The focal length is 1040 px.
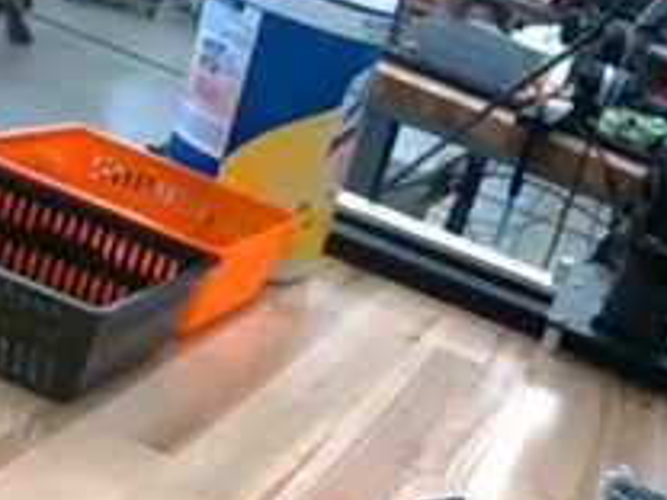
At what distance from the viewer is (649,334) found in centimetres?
73.8

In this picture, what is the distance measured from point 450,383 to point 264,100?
0.204 meters

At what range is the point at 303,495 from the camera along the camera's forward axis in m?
0.468

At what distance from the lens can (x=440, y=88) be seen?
172.3 centimetres

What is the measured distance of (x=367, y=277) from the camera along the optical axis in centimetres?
78.5

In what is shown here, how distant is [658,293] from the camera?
28.67 inches

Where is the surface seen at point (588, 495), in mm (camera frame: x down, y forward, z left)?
(130, 536, -134)

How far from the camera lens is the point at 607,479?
547 millimetres

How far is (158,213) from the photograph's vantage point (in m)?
0.681

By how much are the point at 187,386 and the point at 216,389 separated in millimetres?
15

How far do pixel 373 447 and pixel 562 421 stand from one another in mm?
153

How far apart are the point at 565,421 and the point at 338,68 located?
258 mm

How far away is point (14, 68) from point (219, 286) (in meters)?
3.683

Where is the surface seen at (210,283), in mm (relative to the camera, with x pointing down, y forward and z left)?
(19, 563, 59)

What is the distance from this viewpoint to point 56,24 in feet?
15.271

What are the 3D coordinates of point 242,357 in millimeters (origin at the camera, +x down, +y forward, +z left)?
(59, 588, 47)

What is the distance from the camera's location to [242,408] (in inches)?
20.86

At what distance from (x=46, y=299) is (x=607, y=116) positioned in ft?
4.557
